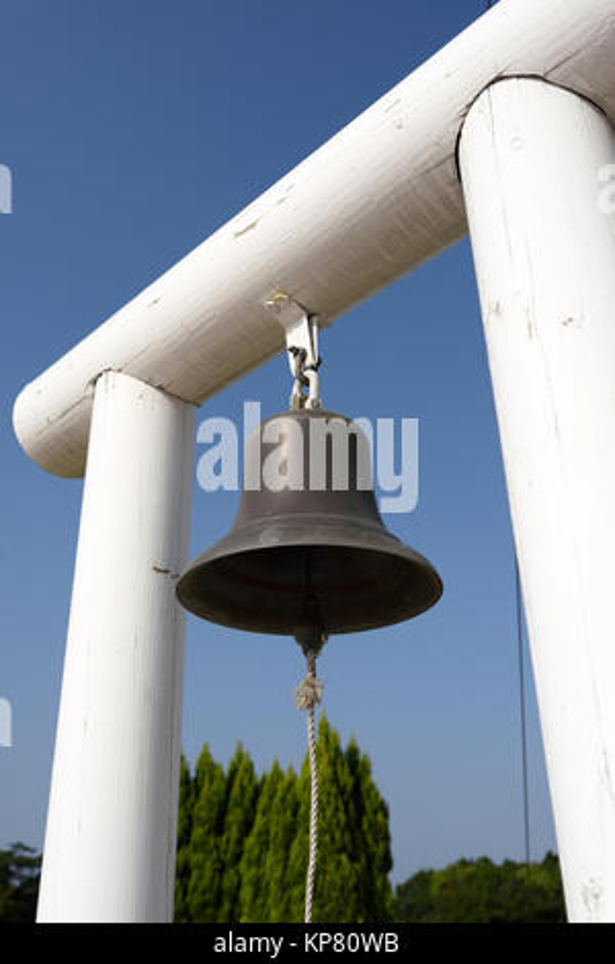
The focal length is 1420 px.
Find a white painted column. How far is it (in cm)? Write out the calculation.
Pixel: (121, 667)
Edges: (105, 917), (142, 384)
Span in pixels = √((142 − 105)² + (917 − 384)²) = 534 px
Actual span ≈ 74.8 cm
Distance from the camera = focal length × actual span ÷ span in pixels = 1420 × 74.8 ÷ 534 = 198.9 cm
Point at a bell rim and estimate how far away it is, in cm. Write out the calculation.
Pixel: (310, 538)
Edges: (185, 569), (427, 560)
Span in pixels = √((427 − 185)² + (569 − 560)²) = 242 px
Actual span ≈ 30.9 cm
Distance from the camera = focal length × actual span ÷ span in pixels = 1420 × 30.9 ÷ 242 = 181.3 cm
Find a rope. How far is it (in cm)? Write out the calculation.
Pixel: (310, 702)
Edges: (310, 649), (310, 921)
Span in pixels = 921 − 649 = 272 px
Actual span ≈ 34.5 cm
Distance from the camera = focal length × actual span ÷ span in pixels = 1420 × 34.5 ÷ 272 = 180.1 cm
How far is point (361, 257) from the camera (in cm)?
194.0
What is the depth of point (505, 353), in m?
1.609
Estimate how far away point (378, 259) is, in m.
1.946
